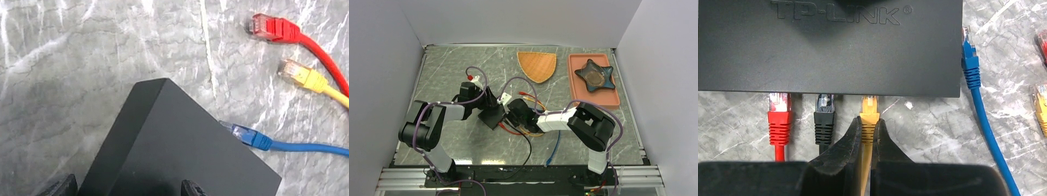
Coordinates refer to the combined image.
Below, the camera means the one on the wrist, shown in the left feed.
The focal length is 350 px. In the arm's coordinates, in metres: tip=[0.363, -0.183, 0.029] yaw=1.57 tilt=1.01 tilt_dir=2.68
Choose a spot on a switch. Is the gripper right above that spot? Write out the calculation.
Switch: at (170, 162)
Going straight down, the gripper lands at: (128, 187)
Offset right in the image ≈ 0.018 m
Offset up in the image ≈ 0.011 m
Image right, in the arm's axes = (cos(yaw), sin(yaw)) = (cos(1.57), sin(1.57)) = (0.001, 1.000)
Image up, in the arm's axes = (-sin(yaw), cos(yaw)) = (-1.000, 0.001)
Move = offset right * image right + offset up * image up = 0.018 * (0.001, 1.000) + 0.011 * (-1.000, 0.001) = (-0.011, 0.018) m
New position = tip + move = (0.363, -0.183) + (-0.011, 0.018) = (0.352, -0.165) m
Length of the move = sqrt((-0.011)^2 + 0.018^2) = 0.021 m
Lined up (within 0.02 m)? 0.021 >= 0.02, so no
